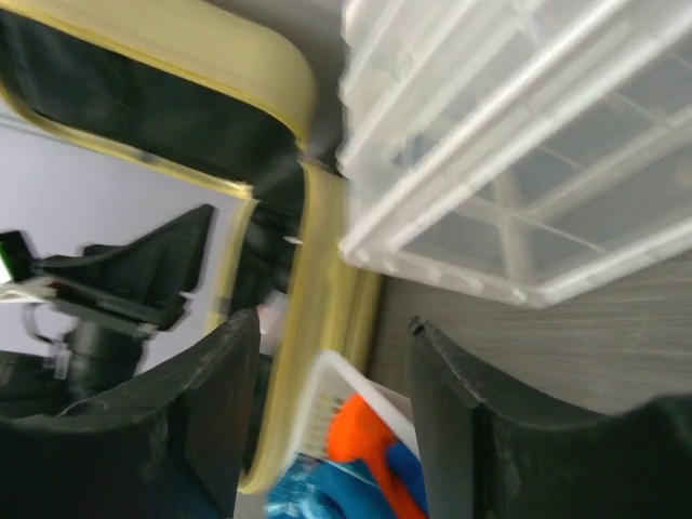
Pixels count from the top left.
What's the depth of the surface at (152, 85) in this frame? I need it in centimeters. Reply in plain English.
The surface at (152, 85) has a depth from the camera of 55.1 centimeters.

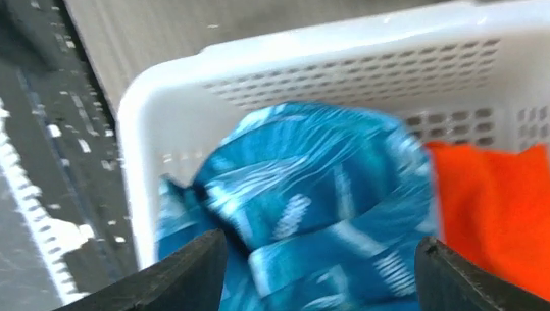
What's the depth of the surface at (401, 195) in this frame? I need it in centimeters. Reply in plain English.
The surface at (401, 195) has a depth from the camera of 19.0 centimeters.

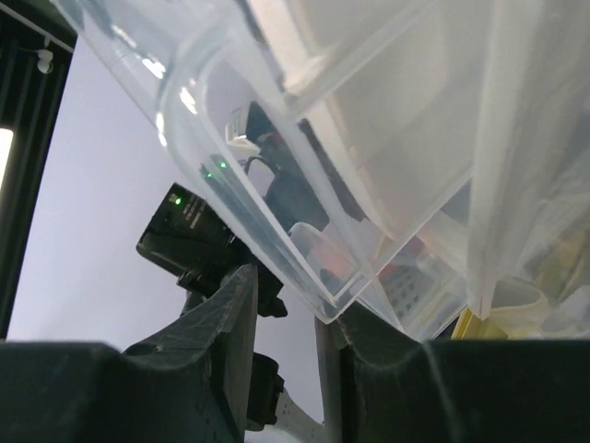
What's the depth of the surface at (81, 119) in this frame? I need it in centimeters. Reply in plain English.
The surface at (81, 119) has a depth from the camera of 92.7 centimeters.

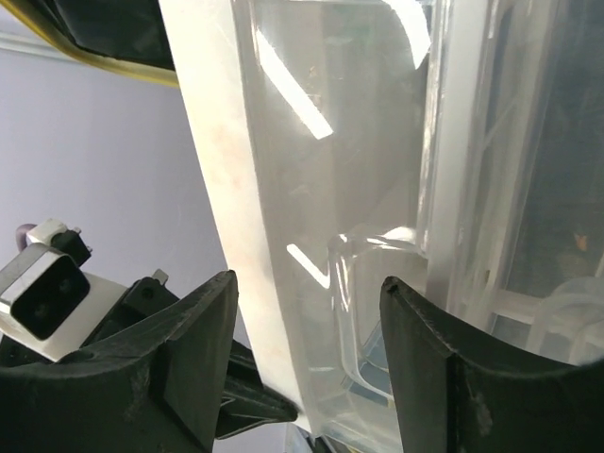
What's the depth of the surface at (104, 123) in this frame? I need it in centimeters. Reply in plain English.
The surface at (104, 123) has a depth from the camera of 85.3 centimeters.

